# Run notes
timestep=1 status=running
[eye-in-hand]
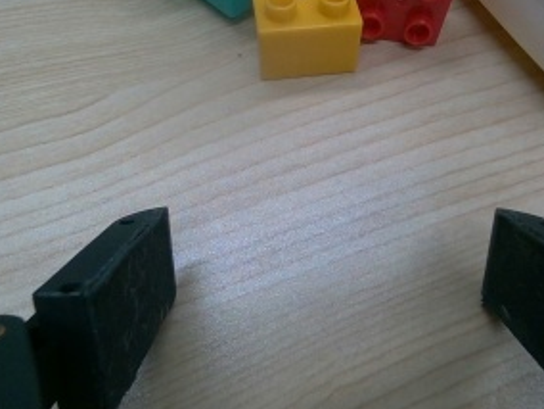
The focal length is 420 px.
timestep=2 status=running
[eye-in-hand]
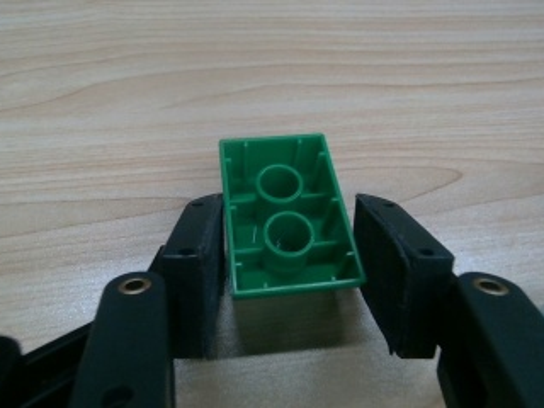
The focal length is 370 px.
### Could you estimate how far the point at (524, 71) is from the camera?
17.8 cm

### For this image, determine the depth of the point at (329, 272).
9.3 cm

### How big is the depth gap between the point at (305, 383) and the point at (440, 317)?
2.3 cm

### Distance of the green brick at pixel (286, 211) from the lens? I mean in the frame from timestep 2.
8.6 cm

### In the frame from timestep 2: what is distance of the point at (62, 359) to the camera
6.1 cm

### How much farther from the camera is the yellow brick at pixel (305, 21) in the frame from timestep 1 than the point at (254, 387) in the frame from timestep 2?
2.9 cm

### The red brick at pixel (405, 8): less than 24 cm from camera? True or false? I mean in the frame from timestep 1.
True

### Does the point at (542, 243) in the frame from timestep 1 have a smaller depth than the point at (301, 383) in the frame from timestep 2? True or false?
True

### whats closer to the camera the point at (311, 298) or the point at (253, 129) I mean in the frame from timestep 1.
The point at (311, 298)

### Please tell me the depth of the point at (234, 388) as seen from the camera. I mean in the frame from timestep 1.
9.2 cm

